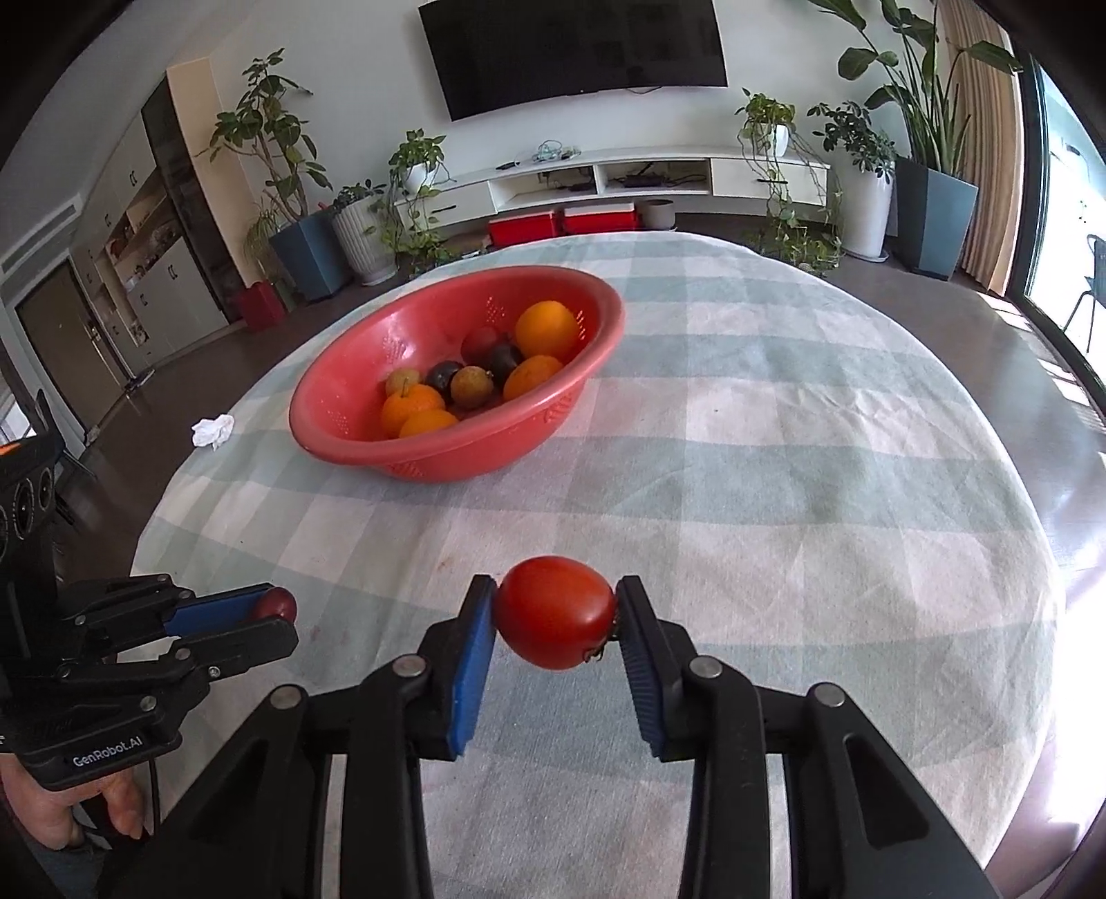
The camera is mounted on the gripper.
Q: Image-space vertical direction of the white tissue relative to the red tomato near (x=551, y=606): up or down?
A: Up
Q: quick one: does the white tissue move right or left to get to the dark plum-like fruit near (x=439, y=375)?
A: Right
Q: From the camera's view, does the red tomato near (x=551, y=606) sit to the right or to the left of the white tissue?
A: Right
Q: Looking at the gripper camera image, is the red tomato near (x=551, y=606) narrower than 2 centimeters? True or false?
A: False
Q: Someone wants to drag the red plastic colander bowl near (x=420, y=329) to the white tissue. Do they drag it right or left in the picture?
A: Left
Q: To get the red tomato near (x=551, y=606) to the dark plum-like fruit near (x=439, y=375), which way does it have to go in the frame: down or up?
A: Up
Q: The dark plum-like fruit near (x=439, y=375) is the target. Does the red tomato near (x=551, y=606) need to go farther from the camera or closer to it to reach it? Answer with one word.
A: Farther
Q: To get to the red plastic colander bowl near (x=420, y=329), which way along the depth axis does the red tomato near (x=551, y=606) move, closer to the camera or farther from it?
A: Farther
